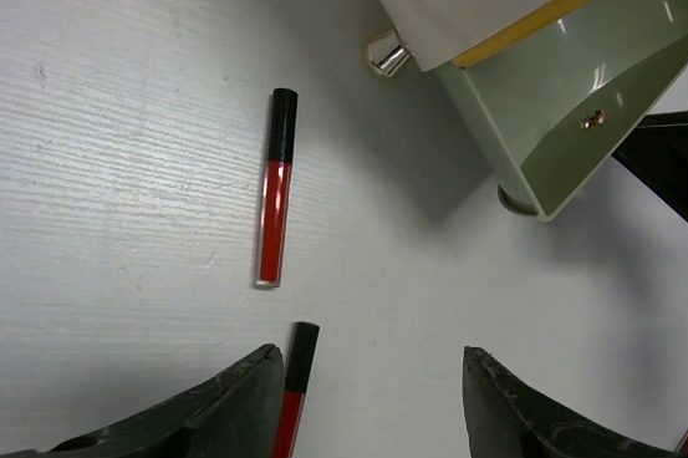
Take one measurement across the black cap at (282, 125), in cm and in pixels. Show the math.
Actual size ~ 3.8 cm
Endpoints: (279, 160), (286, 88)
Size in pixels = sqrt((286 - 279)**2 + (160 - 88)**2) = 72 px
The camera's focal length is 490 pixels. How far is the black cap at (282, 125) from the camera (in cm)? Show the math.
Distance from the camera = focal length * actual size / size in pixels = 490 * 3.8 / 72 = 25.9 cm
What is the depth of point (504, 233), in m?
0.351
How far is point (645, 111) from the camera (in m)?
0.277
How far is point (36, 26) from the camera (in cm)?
20.8
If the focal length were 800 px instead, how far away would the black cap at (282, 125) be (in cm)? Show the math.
Distance from the camera = focal length * actual size / size in pixels = 800 * 3.8 / 72 = 42.2 cm
